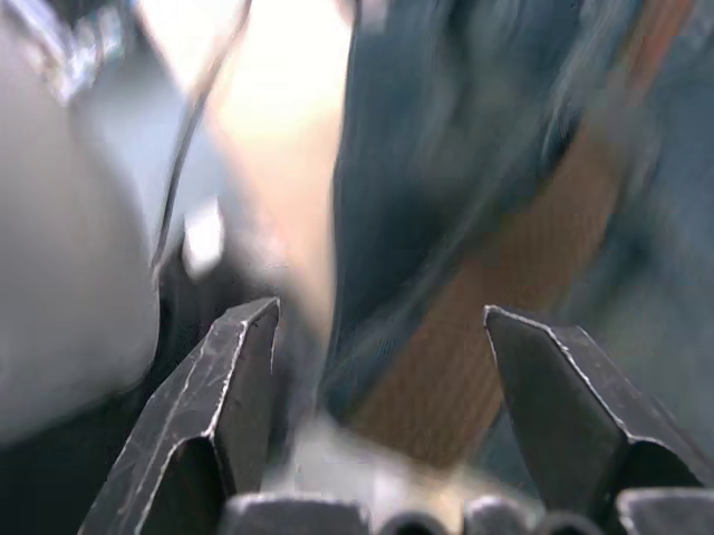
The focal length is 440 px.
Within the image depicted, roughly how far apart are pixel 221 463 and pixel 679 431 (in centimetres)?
6.4

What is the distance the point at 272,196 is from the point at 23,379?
0.463 feet

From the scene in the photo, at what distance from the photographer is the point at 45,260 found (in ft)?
0.534

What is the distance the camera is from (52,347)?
17.1cm

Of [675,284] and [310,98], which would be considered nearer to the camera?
[675,284]

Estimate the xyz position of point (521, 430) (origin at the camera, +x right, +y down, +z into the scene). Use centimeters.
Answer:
(3.3, 3.3, 8.7)

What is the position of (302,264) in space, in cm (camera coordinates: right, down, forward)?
(-2.7, -0.1, 21.4)

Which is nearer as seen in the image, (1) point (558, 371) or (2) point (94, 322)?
(1) point (558, 371)

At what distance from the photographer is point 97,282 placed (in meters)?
0.190

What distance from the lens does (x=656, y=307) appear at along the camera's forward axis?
6.33 inches

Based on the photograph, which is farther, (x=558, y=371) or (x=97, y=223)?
(x=97, y=223)

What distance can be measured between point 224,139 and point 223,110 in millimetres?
30

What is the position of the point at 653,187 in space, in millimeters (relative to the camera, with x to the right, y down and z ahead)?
(126, -34, 184)

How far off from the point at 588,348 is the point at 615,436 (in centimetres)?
1.6

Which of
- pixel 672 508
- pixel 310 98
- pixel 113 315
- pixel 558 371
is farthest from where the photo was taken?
pixel 310 98

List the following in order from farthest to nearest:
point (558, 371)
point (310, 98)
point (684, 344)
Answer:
point (310, 98)
point (684, 344)
point (558, 371)

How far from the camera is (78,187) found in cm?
18.4

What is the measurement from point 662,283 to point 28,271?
0.235m

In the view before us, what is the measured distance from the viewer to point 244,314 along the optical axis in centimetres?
8.4

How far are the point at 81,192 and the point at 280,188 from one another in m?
0.098

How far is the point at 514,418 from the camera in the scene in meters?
0.091

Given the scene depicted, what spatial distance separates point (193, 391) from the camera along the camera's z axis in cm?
6.5

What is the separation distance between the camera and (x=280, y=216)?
23.7cm
